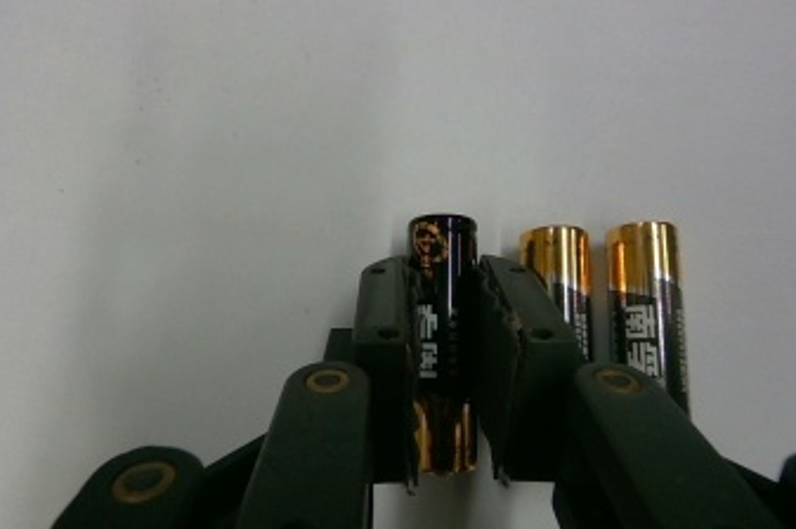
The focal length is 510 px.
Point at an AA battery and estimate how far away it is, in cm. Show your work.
Pixel: (643, 246)
Edges: (613, 320), (681, 316)
Span in the image = √((681 - 613)² + (320 - 316)²) = 68 px
True span ≈ 1.3 cm
Depth = focal length × true span / span in the image = 510 × 1.3 / 68 = 9.8 cm
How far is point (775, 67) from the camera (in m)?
0.126
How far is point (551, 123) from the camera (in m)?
0.123
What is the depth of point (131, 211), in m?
0.118
